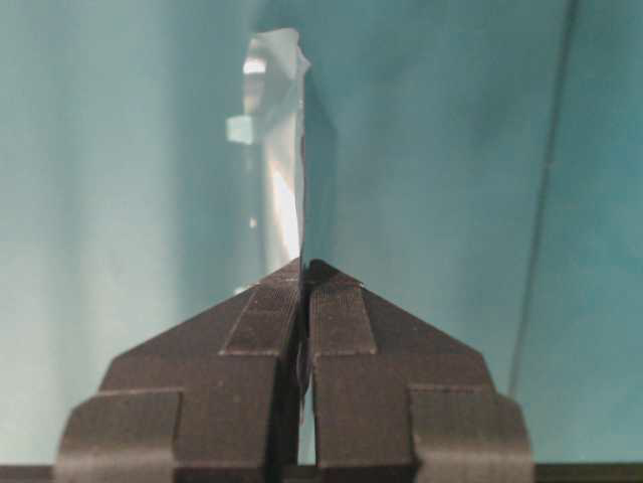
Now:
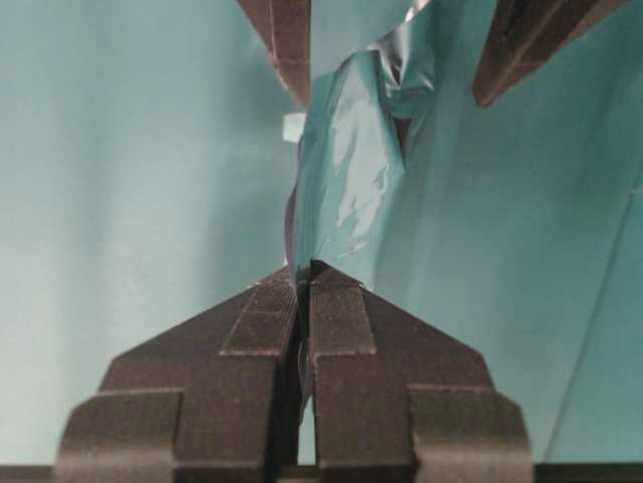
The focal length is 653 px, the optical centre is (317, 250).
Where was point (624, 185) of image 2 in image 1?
[537, 168]
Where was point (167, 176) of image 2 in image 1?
[131, 185]
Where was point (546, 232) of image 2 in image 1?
[472, 215]
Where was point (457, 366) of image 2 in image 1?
on the gripper
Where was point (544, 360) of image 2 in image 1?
[488, 335]
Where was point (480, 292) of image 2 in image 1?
[421, 273]
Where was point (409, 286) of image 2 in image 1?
[355, 271]
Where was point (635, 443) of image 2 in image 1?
[585, 411]
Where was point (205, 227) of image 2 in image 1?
[168, 229]
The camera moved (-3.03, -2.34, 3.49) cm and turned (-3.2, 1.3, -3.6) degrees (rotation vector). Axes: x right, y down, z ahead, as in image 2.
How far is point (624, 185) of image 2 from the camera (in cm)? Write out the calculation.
Match in image 1: (537, 168)
Lens distortion: small
With the camera's turn undone = (537, 168) rotated by (3.2, -1.3, 3.6) degrees = (528, 145)
Parallax in x = 528 − 624 = -96 px
Pixels from centre = 528 − 317 = 211 px
Depth = (focal length × move right − pixels from centre × move ahead) ÷ parallax = (653 × (-3.03) − 211 × 3.49) ÷ (-96) = (-1978.59 − 736.39) ÷ (-96) = -2714.98 ÷ (-96) = 28.3 cm
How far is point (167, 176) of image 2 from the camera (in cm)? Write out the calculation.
Match in image 1: (131, 185)
Lens distortion: small
With the camera's turn undone = (131, 185) rotated by (3.2, -1.3, 3.6) degrees = (119, 135)
Parallax in x = 119 − 167 = -48 px
Pixels from centre = 119 − 317 = -198 px
Depth = (focal length × move right − pixels from centre × move ahead) ÷ parallax = (653 × (-3.03) − (-198) × 3.49) ÷ (-48) = (-1978.59 − (-691.02)) ÷ (-48) = -1287.57 ÷ (-48) = 26.8 cm
